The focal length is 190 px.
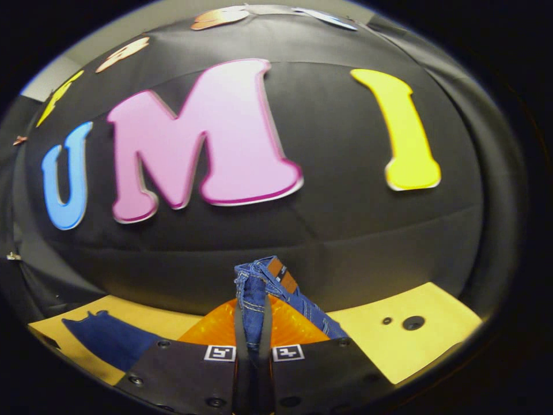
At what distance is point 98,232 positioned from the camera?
0.24 meters

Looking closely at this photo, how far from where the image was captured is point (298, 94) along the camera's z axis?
8.40 inches

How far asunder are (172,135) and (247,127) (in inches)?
4.45

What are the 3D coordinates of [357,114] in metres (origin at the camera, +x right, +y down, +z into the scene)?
(0.123, -0.151, 0.220)

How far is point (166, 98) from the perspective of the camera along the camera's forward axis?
207 millimetres

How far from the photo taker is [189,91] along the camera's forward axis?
0.679 feet

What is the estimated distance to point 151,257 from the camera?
26.0cm

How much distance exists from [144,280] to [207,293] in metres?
0.14

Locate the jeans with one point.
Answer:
[112,340]

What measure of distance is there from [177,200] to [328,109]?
10.25 inches

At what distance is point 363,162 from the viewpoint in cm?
23.4

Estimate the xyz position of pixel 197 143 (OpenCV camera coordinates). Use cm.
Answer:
(-10.5, -10.0, 22.3)

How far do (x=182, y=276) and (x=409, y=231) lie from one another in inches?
15.77

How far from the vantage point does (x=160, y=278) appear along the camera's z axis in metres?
0.28

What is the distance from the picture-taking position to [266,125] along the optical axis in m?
0.22
